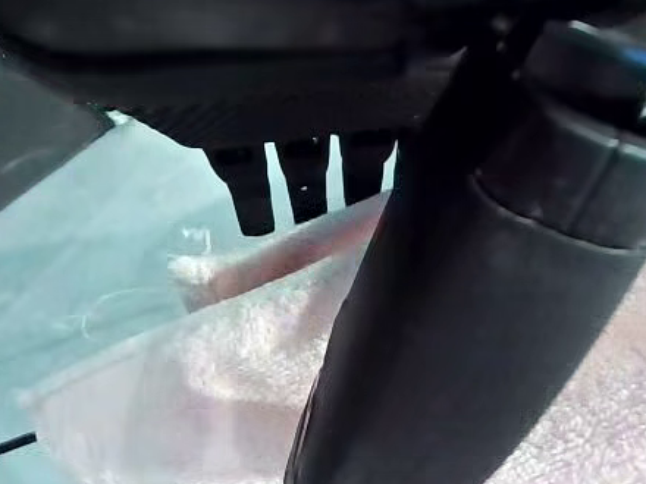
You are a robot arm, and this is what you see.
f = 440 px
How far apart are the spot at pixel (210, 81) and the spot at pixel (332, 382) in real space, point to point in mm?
48 millimetres

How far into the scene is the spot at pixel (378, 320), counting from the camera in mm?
62 millimetres

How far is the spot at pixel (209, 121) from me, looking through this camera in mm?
71 millimetres

